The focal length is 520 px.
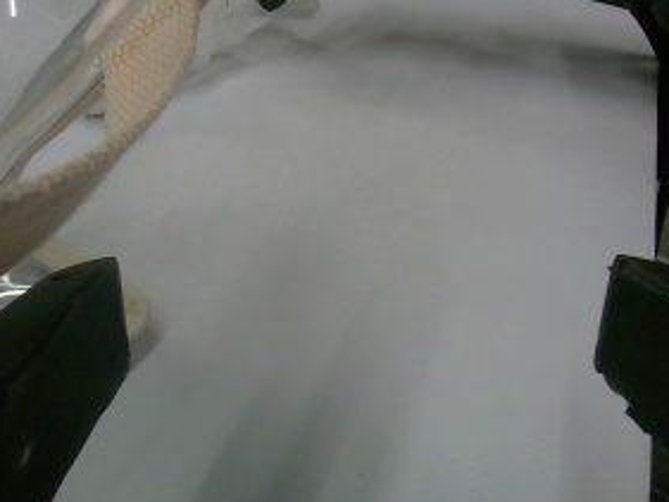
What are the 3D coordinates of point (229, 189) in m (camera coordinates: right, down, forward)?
(-0.047, -0.028, 0.228)

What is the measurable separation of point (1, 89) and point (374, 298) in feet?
0.76

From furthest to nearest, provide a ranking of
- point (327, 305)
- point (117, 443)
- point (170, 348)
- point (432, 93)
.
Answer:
point (432, 93) → point (327, 305) → point (170, 348) → point (117, 443)

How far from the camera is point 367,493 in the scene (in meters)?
0.14

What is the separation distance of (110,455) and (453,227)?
161mm

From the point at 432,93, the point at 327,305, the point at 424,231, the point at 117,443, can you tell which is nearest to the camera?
the point at 117,443

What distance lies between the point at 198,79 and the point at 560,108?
0.733ft

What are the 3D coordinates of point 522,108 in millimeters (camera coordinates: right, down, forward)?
(115, -88, 323)

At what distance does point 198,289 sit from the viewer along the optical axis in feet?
0.61

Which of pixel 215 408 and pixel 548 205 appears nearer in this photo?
pixel 215 408

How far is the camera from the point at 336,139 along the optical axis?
0.880ft

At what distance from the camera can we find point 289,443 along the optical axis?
14.8 cm

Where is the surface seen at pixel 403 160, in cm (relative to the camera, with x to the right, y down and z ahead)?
(3.4, -4.6, 26.4)

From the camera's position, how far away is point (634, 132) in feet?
1.05

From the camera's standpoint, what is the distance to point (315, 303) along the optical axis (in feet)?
0.62

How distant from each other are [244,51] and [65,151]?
0.14m

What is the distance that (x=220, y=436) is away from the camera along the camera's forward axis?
147 millimetres

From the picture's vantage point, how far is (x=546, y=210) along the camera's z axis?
24.9cm

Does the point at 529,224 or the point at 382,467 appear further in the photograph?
the point at 529,224

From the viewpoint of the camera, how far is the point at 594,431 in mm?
167

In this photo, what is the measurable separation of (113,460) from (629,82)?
0.40m

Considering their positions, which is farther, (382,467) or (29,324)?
(382,467)

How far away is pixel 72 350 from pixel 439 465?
4.54 inches
